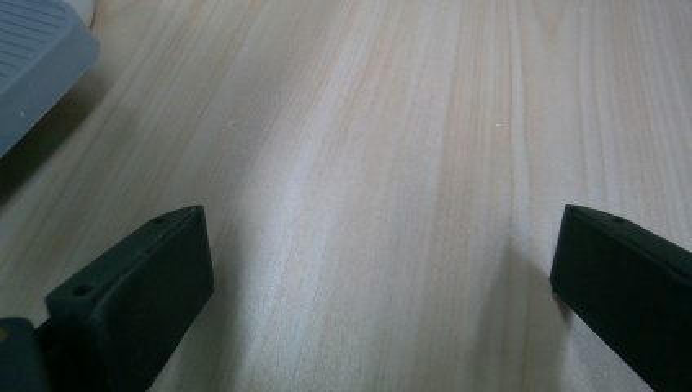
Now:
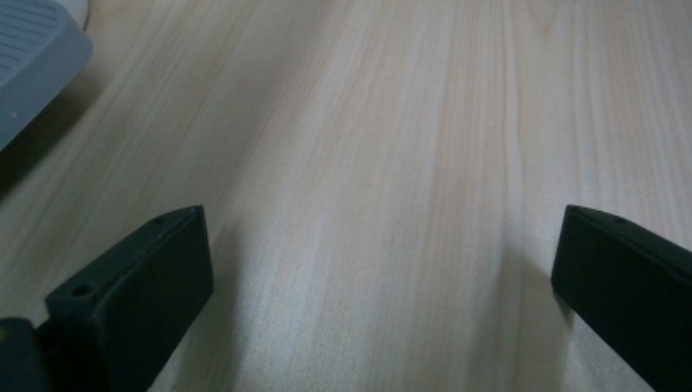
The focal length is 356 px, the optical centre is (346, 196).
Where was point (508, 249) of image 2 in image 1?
[514, 250]
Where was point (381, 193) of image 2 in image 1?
[387, 194]
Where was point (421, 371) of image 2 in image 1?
[428, 373]
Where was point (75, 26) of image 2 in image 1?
[82, 26]
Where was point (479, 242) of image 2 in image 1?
[485, 244]
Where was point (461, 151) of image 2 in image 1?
[467, 152]
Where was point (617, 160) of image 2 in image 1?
[624, 163]
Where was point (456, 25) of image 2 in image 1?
[462, 26]
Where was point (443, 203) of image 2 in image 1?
[449, 205]
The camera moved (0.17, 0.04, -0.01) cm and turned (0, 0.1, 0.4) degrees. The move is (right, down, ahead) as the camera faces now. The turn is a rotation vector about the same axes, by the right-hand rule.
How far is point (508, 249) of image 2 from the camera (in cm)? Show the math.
Same point in image 1: (514, 250)
Lens distortion: small
Without the rotation = (514, 250) rotated by (0, -0.1, -0.4) degrees = (514, 249)
Disparity in x = 514 − 508 = 6 px, too small to triangulate
Depth by eye ≈ 10.3 cm
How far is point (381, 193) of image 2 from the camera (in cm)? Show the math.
Same point in image 1: (387, 194)
Lens distortion: small
Without the rotation = (387, 194) rotated by (0, -0.1, -0.4) degrees = (386, 194)
Disparity in x = 386 − 381 = 5 px, too small to triangulate
Depth by eye ≈ 11.1 cm
